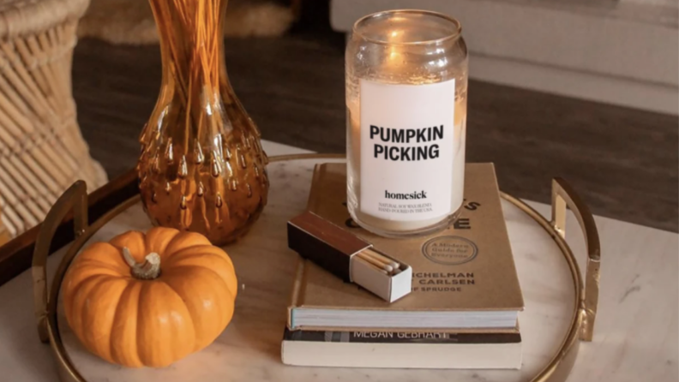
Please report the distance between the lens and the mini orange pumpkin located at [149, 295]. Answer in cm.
63.7 cm
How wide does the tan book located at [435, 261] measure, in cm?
12.7 cm
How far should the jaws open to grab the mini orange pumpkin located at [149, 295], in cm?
9.8 cm
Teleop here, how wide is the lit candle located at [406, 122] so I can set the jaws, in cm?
7.0 cm
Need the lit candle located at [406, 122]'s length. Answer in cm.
13.5 cm
